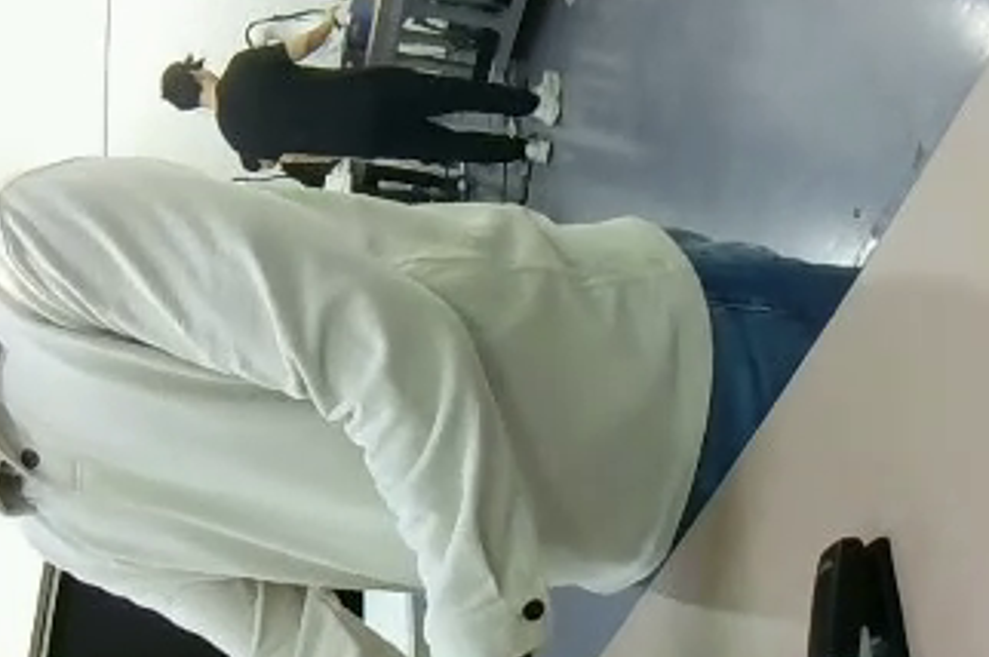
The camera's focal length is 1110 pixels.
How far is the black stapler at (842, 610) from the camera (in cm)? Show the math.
Real span ≈ 5.1 cm
Opposite edges: (811, 616), (899, 601)
Span in the image = sqrt((899 - 811)^2 + (616 - 601)^2) = 89 px
Depth = focal length * real span / span in the image = 1110 * 5.1 / 89 = 63.6 cm
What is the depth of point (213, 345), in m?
0.768
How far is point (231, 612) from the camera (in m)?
0.971
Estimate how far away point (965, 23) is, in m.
1.854
